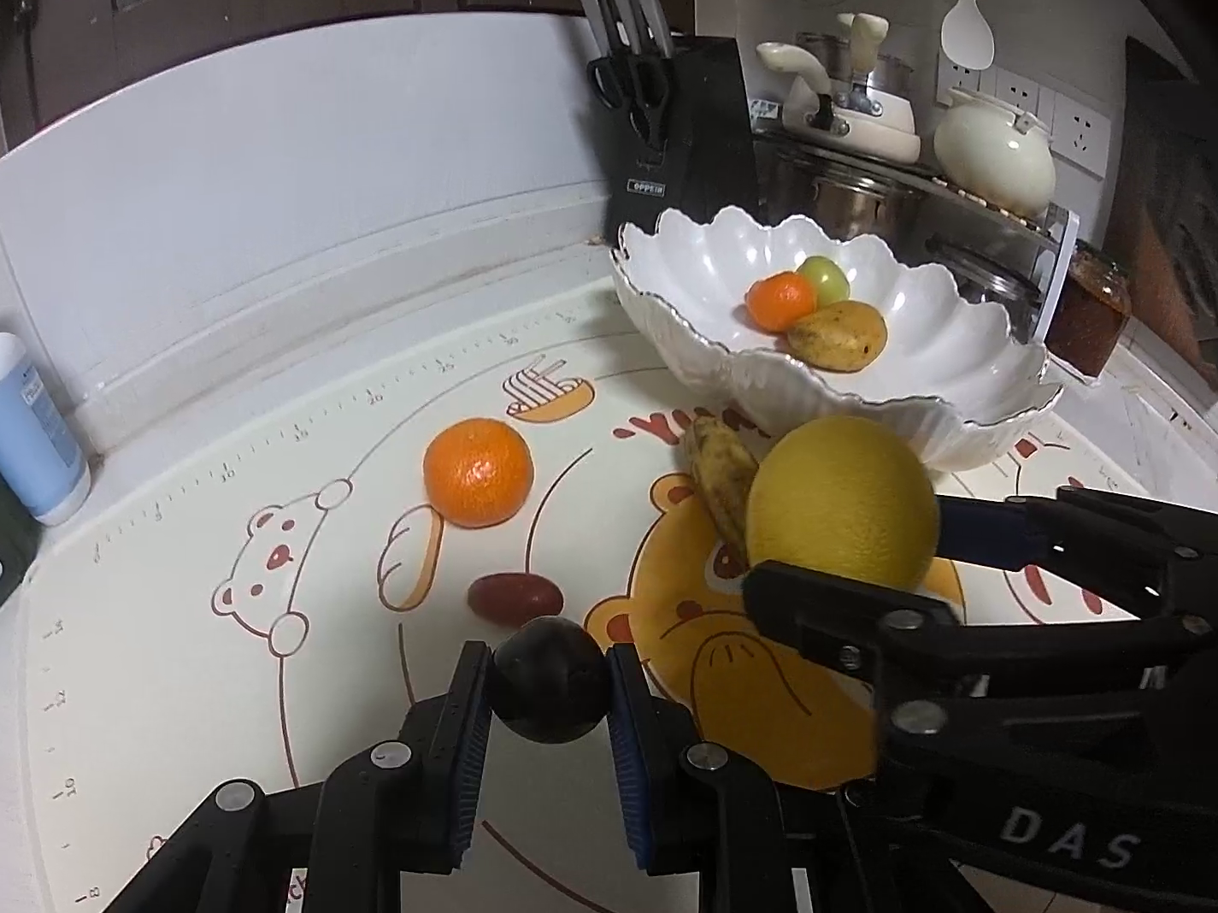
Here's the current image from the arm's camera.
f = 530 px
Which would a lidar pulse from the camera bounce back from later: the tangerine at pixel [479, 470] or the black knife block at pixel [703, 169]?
the black knife block
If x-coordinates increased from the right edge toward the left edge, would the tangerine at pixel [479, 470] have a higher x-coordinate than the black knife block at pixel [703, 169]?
yes
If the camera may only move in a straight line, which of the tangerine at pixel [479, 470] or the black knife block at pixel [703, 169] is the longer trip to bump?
the black knife block
